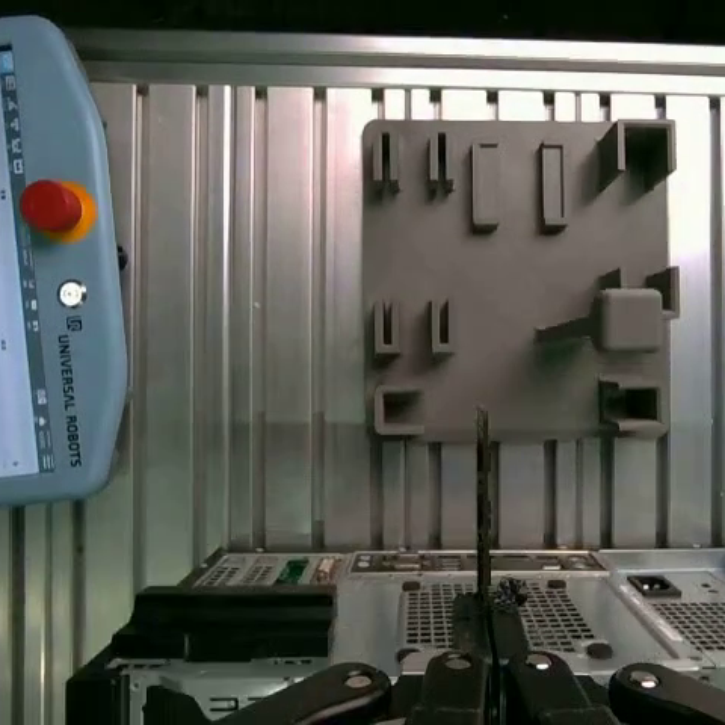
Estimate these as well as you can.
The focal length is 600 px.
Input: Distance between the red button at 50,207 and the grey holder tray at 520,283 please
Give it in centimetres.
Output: Close to 28.6 centimetres.
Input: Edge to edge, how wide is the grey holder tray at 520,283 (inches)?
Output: 8.0 inches
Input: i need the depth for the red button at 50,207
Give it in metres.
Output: Maybe 0.338 metres.
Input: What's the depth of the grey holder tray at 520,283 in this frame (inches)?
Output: That's 16.0 inches.
